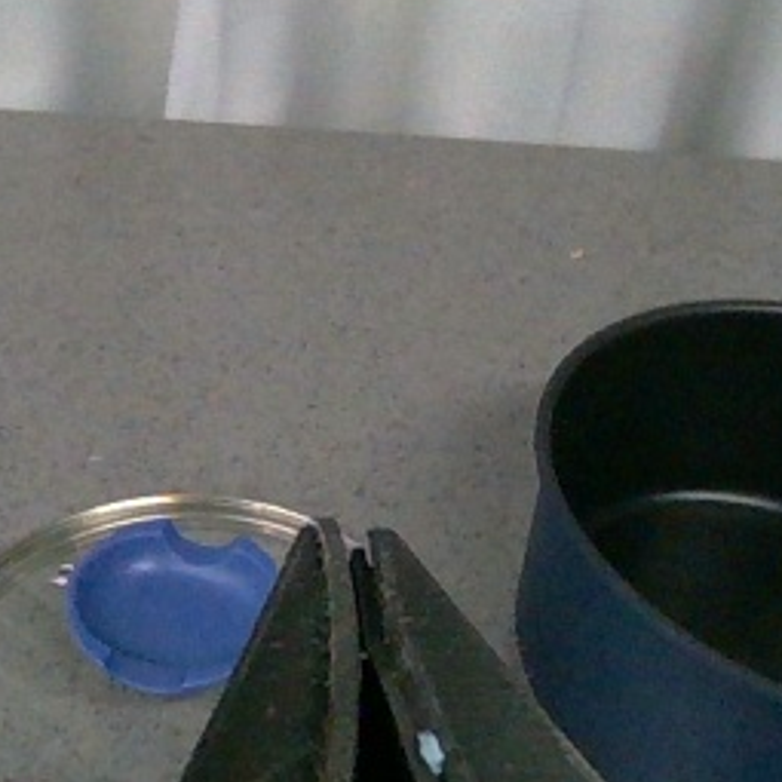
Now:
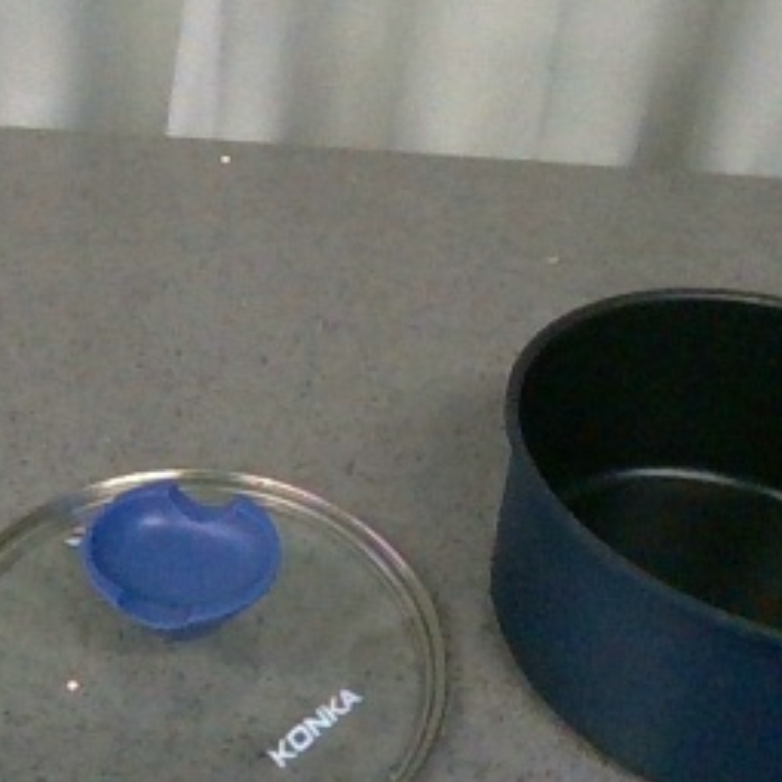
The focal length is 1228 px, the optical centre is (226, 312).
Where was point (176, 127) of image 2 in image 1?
[174, 108]
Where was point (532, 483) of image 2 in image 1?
[563, 521]
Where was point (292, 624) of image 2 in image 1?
hidden
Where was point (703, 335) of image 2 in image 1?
[749, 350]
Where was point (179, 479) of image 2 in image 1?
[175, 507]
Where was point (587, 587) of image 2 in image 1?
[629, 648]
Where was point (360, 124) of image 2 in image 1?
[370, 106]
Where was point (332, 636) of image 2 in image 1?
hidden
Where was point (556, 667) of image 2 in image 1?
[591, 727]
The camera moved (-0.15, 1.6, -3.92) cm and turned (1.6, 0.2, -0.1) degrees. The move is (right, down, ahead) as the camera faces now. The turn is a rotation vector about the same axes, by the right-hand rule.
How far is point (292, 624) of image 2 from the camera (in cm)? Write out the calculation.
Match in image 1: hidden, so can't triangulate
Depth: about 41.6 cm
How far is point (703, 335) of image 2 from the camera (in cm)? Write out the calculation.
Match in image 1: (749, 350)
Lens distortion: small
Without the rotation = (749, 350) rotated by (-1.6, -0.2, 0.1) degrees = (745, 385)
Shift in y = 385 - 335 = 50 px
Pixels from centre = 385 - 312 = 73 px
Depth = (focal length * move down - pixels from centre * move ahead) / shift = (1228 * 1.6 - 73 * (-3.92)) / 50 = (1964.8 - (-286.16)) / 50 = 2250.96 / 50 = 45.0 cm
